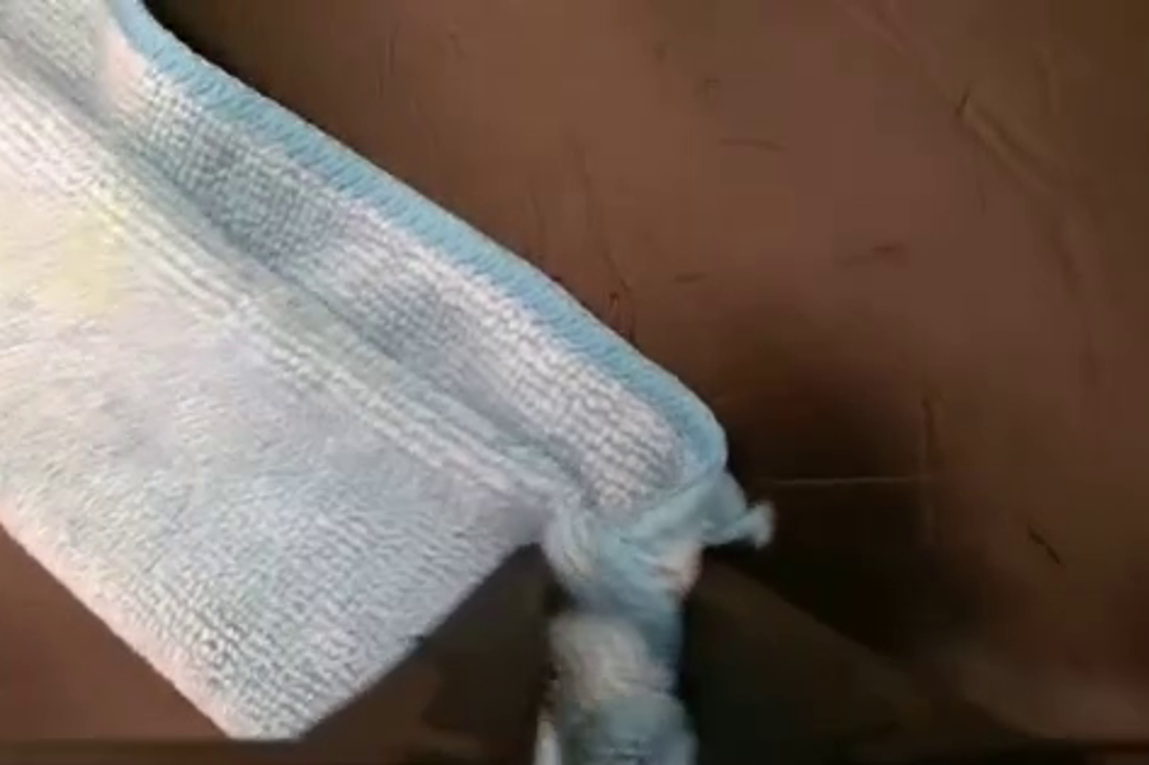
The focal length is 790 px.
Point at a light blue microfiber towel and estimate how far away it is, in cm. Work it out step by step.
Location: (270, 401)
Endpoints: (80, 599), (372, 166)
Apparent span = sqrt((372 - 80)^2 + (599 - 166)^2) = 522 px
True span ≈ 7.3 cm
Depth = focal length * true span / apparent span = 790 * 7.3 / 522 = 11.0 cm
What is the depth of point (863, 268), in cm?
8.4
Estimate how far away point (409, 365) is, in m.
0.100
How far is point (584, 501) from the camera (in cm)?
9.4
